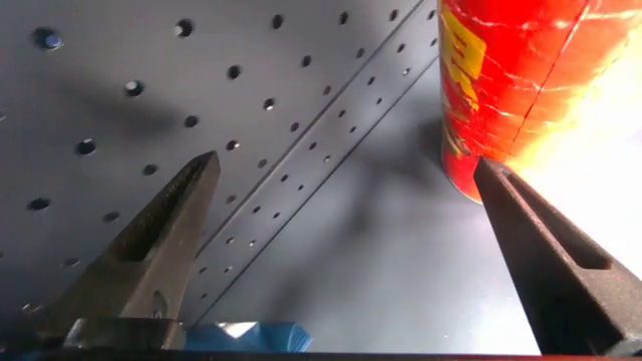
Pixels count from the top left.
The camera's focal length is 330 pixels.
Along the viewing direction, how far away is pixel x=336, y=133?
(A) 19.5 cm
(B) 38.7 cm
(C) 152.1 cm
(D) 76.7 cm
(A) 19.5 cm
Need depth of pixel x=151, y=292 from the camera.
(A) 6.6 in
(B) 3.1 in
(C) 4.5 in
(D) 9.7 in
(B) 3.1 in
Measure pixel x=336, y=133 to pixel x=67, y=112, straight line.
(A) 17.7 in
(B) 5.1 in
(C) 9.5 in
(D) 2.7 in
(B) 5.1 in
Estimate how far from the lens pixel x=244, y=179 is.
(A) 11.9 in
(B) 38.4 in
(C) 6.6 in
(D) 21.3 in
(C) 6.6 in
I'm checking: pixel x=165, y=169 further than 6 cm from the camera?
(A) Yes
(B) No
(A) Yes
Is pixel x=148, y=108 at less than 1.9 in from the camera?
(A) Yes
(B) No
(B) No
